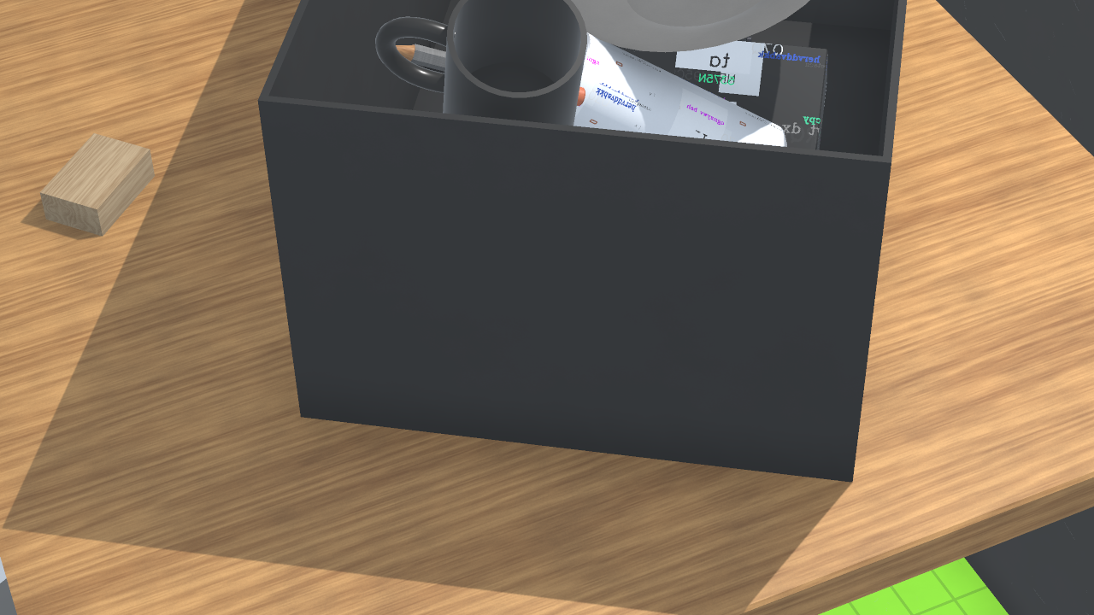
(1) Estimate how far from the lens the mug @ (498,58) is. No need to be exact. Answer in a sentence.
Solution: The range from the camera to the mug @ (498,58) is 1.1 m.
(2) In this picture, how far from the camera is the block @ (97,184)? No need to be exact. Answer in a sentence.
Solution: Along the camera's viewing axis, the block @ (97,184) is 1.3 m out.
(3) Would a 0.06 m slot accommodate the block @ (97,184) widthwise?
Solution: yep
